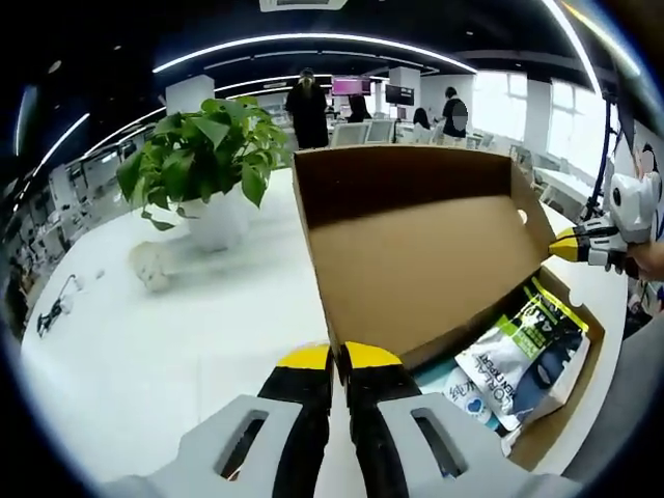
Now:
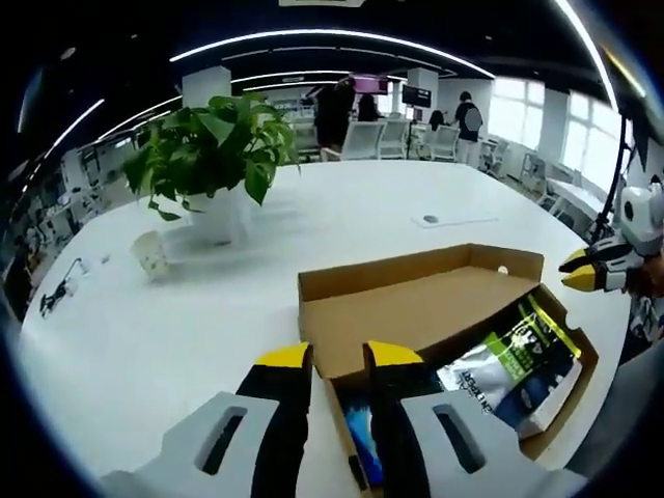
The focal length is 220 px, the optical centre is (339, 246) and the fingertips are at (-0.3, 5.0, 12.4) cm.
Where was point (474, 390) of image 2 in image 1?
[493, 372]
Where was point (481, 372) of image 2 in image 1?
[498, 354]
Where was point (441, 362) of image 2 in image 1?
[459, 348]
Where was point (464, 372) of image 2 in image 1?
[481, 356]
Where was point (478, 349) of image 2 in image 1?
[492, 332]
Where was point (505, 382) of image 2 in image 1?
[522, 360]
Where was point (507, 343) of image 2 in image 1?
[518, 324]
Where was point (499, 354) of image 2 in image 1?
[512, 334]
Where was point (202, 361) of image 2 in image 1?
[211, 371]
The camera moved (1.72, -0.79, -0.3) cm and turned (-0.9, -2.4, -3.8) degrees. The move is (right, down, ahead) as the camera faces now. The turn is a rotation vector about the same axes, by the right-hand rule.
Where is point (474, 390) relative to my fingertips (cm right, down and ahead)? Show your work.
Same point in image 1: (493, 372)
Lens distortion: too large to triangulate
Depth ~ 14.7 cm
Right of the camera ~ 12.9 cm
Down from the camera ~ 13.8 cm
From the fingertips = (right, down, depth) - fingertips = (12.9, 13.8, 14.7) - (-0.3, 5.0, 12.4) = (13.2, 8.8, 2.3) cm
Would the fingertips close on that exact spot? no
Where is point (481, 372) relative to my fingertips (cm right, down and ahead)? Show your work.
Same point in image 1: (498, 354)
Lens distortion: too large to triangulate
Depth ~ 15.6 cm
Right of the camera ~ 14.0 cm
Down from the camera ~ 12.4 cm
From the fingertips = (right, down, depth) - fingertips = (14.0, 12.4, 15.6) - (-0.3, 5.0, 12.4) = (14.3, 7.4, 3.2) cm
Would the fingertips close on that exact spot? no
